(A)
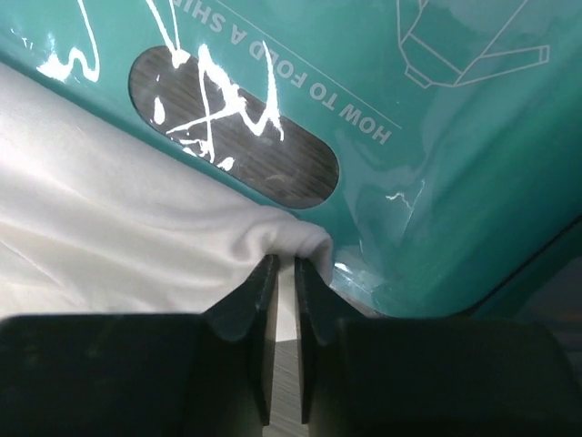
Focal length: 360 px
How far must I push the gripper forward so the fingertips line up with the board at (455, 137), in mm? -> Along where the gripper points, the separation between its tips and the board at (455, 137) is 20 millimetres.
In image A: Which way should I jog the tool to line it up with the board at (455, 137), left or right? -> The side of the gripper that the board at (455, 137) is on is the right.
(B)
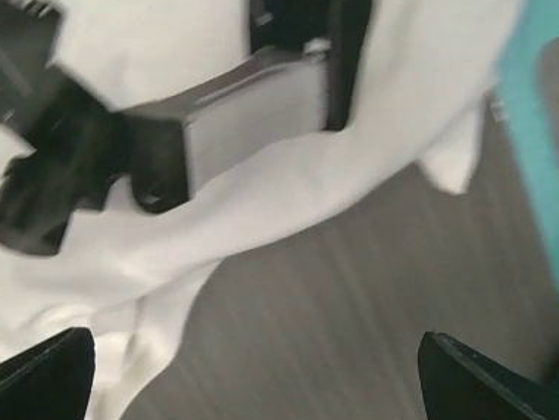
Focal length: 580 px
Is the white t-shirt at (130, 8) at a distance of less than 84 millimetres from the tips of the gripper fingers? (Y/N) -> N.
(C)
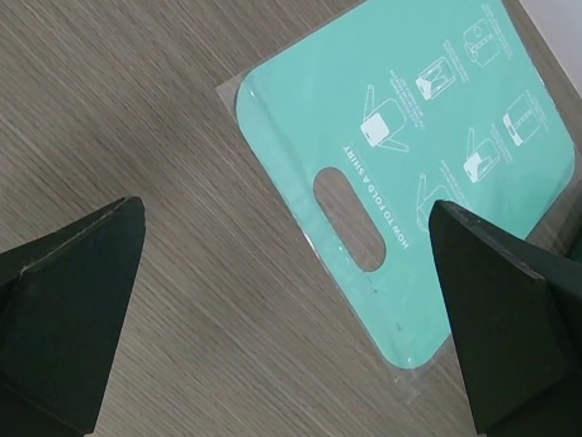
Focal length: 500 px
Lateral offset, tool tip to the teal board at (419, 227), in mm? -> The left/right gap between the gripper fingers and the teal board at (419, 227) measures 99 millimetres right.
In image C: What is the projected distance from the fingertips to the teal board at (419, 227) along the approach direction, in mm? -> The gripper's remaining advance to be level with the teal board at (419, 227) is 119 millimetres.
